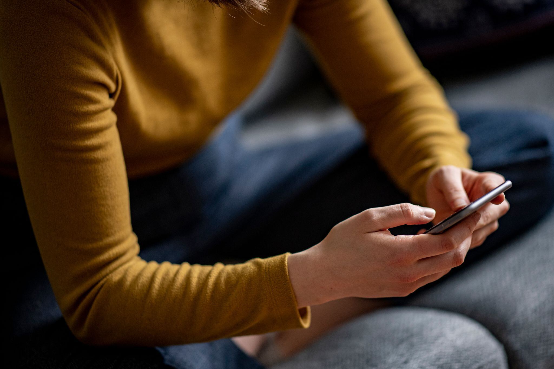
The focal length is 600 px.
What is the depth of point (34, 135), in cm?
74.8
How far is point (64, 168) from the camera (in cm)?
75.6
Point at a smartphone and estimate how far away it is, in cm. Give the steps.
Position in the image: (468, 209)
Endpoints: (429, 234), (511, 183)
Size in the image = sqrt((511 - 429)**2 + (234 - 183)**2) = 97 px
Actual size ~ 11.5 cm
Depth = focal length * actual size / size in the image = 600 * 11.5 / 97 = 71.1 cm
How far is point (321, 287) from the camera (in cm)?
77.4
